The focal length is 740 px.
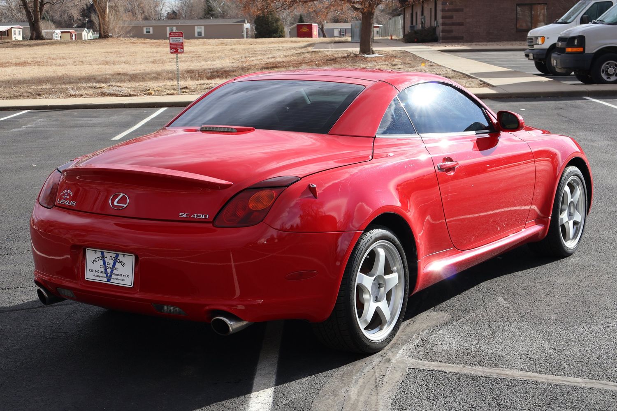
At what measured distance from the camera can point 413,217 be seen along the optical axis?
159 inches

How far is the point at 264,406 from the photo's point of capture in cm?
331

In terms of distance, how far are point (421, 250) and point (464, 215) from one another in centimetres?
53

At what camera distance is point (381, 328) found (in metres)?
3.95

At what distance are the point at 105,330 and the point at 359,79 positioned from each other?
7.04ft

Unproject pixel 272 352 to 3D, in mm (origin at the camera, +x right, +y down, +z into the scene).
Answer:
(-193, 789, 3951)

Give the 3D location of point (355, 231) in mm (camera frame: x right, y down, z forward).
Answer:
(229, 127, 3586)

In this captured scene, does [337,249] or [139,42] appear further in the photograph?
[139,42]

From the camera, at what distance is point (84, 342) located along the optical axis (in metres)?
4.09

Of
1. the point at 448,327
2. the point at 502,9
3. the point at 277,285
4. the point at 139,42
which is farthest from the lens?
the point at 139,42

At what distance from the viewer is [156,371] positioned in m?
3.70

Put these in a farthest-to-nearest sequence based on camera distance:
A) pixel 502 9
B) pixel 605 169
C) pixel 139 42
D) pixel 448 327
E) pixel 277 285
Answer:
pixel 139 42, pixel 502 9, pixel 605 169, pixel 448 327, pixel 277 285

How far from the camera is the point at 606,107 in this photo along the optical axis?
15.7m

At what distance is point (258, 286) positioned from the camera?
133 inches

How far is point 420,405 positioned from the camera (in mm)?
3318

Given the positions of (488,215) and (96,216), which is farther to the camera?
(488,215)

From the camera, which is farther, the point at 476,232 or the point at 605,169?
the point at 605,169

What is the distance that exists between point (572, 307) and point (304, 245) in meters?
2.14

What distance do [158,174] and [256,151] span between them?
543 millimetres

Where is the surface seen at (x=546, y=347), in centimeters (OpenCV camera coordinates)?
(129, 77, 400)

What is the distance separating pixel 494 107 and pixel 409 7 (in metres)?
48.5

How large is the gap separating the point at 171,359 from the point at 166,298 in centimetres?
56

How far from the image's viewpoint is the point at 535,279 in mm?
5246
